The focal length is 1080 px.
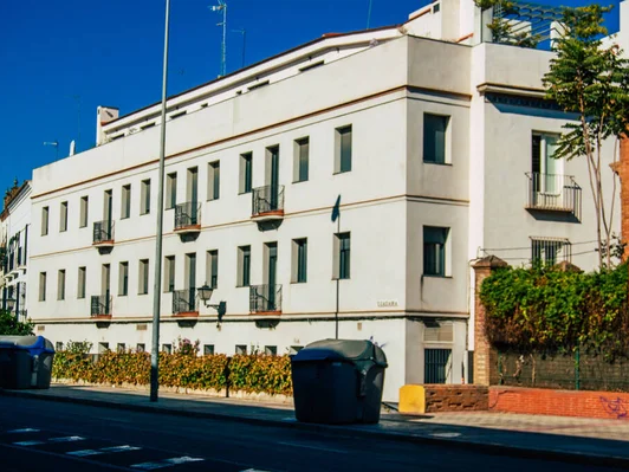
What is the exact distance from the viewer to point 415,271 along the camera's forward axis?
32215mm

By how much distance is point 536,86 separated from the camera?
109 feet

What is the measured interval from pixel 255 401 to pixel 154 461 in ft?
56.4

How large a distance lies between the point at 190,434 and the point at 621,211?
62.2ft

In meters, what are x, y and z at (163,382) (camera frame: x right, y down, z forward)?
(-5.44, 5.29, 39.11)

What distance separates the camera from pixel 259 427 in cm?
2404

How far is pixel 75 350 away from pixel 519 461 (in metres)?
32.1

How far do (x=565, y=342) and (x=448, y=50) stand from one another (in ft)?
33.1

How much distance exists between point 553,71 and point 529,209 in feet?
14.7

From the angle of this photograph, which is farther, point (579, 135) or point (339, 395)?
point (579, 135)

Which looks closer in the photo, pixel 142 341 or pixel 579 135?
pixel 579 135

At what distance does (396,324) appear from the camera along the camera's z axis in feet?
105

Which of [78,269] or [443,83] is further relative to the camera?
[78,269]

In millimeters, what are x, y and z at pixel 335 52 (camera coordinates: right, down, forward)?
(904, -8012, 47416)

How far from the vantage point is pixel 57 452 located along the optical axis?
17.0 meters

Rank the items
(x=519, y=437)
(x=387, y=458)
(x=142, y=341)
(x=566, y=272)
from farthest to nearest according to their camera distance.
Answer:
1. (x=142, y=341)
2. (x=566, y=272)
3. (x=519, y=437)
4. (x=387, y=458)

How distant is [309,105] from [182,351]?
33.2 feet

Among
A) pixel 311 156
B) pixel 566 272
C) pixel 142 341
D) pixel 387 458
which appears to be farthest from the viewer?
pixel 142 341

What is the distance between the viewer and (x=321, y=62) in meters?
47.2

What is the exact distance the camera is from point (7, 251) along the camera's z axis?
67149mm

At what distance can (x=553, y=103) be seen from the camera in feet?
111

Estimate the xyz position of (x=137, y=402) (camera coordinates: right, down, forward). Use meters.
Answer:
(-5.02, 4.73, 30.72)

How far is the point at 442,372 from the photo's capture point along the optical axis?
3241cm
